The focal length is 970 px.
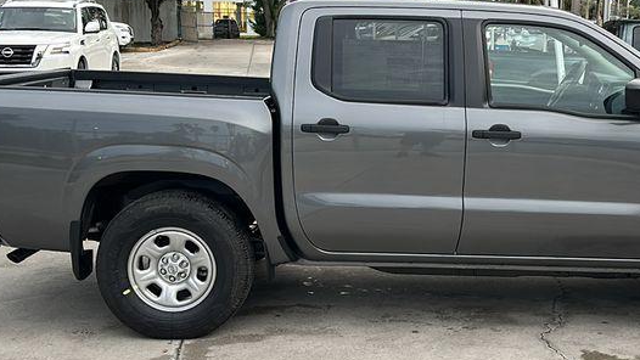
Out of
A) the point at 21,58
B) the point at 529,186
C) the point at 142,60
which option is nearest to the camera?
the point at 529,186

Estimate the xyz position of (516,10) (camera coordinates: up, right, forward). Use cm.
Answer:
(93, 108, 525)

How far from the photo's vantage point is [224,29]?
54.4 m

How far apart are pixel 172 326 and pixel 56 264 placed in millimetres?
2082

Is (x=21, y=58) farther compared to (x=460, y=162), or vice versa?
(x=21, y=58)

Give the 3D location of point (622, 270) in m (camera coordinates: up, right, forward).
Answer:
(-0.50, 1.66, 5.21)

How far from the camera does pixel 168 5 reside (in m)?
47.7

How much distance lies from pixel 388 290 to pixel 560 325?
4.08ft

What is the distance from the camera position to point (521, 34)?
204 inches

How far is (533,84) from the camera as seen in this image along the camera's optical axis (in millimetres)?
5151

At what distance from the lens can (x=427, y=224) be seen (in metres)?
5.18

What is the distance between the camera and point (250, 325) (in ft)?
18.6

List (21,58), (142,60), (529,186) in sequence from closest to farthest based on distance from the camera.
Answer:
(529,186), (21,58), (142,60)

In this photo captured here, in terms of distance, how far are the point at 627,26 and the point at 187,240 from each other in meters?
10.9

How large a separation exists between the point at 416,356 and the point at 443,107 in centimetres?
133

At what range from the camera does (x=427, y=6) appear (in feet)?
17.4

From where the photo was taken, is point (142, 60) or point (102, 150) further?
point (142, 60)

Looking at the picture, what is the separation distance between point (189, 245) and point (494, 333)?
176cm

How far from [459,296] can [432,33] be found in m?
1.83

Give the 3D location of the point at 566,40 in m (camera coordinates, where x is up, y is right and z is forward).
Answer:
(0.76, 1.35, 5.21)

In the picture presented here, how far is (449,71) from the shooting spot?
17.0ft

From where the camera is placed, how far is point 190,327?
212 inches
